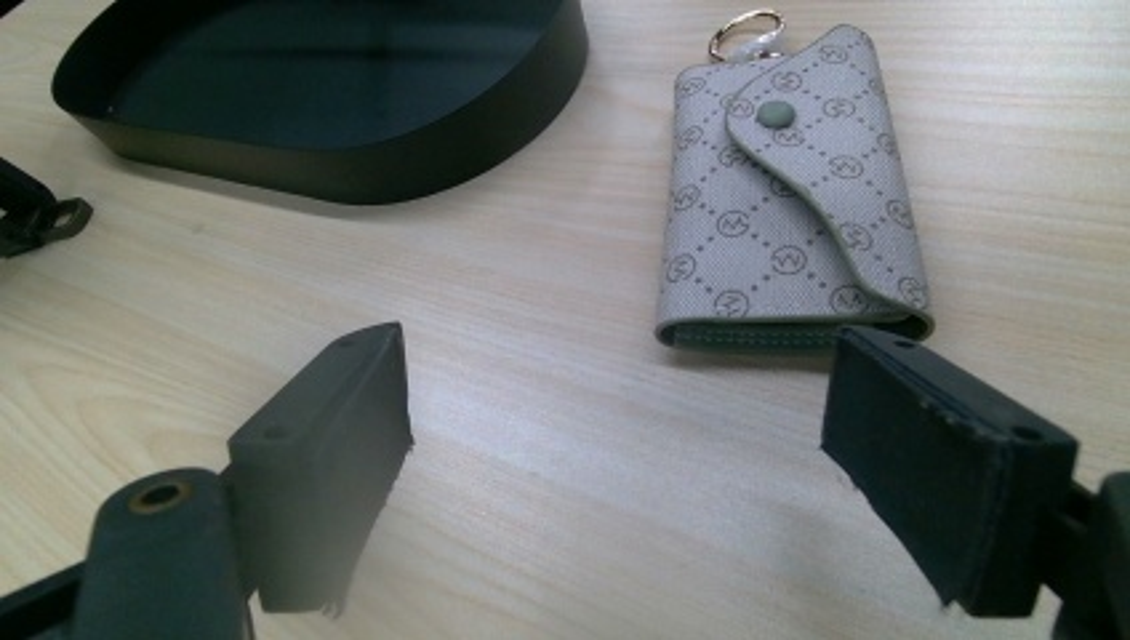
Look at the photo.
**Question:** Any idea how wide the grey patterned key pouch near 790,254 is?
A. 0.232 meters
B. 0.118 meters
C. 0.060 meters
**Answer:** C. 0.060 meters

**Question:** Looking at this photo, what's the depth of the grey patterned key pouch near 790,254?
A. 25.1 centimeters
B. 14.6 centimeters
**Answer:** B. 14.6 centimeters

